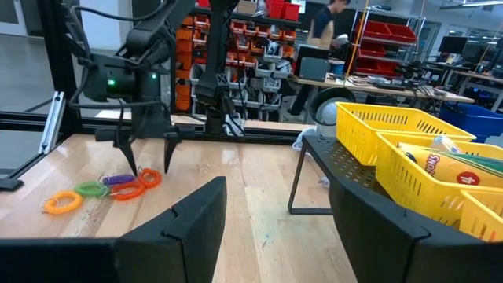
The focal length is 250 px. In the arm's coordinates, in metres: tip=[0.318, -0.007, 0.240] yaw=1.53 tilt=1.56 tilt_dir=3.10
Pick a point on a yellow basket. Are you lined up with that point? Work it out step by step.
Yellow basket: at (387, 122)
Going straight down, the gripper lands: below the image
Offset right in the image: about 0.213 m
Offset up in the image: about 0.302 m
Image right, in the arm's axes = (cos(yaw), sin(yaw)) = (cos(1.53), sin(1.53)) = (0.041, 0.999)
Image up, in the arm's axes = (-sin(yaw), cos(yaw)) = (-0.999, 0.041)
Move = offset right * image right + offset up * image up = 0.213 * (0.041, 0.999) + 0.302 * (-0.999, 0.041) = (-0.293, 0.225) m
Target = tip + move = (0.318, -0.007) + (-0.293, 0.225) = (0.025, 0.218) m
Distance to move = sqrt((-0.293)^2 + 0.225^2) = 0.369 m
Lined up (within 0.02 m)? 0.369 >= 0.02, so no
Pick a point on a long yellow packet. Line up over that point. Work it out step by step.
Long yellow packet: at (460, 168)
Going straight down, the gripper lands: below the image
Offset right in the image: about 0.177 m
Offset up in the image: about 0.104 m
Image right, in the arm's axes = (cos(yaw), sin(yaw)) = (cos(1.53), sin(1.53)) = (0.041, 0.999)
Image up, in the arm's axes = (-sin(yaw), cos(yaw)) = (-0.999, 0.041)
Move = offset right * image right + offset up * image up = 0.177 * (0.041, 0.999) + 0.104 * (-0.999, 0.041) = (-0.097, 0.181) m
Target = tip + move = (0.318, -0.007) + (-0.097, 0.181) = (0.221, 0.174) m
Distance to move = sqrt((-0.097)^2 + 0.181^2) = 0.205 m
Lined up already (within 0.02 m)? 0.205 >= 0.02, so no
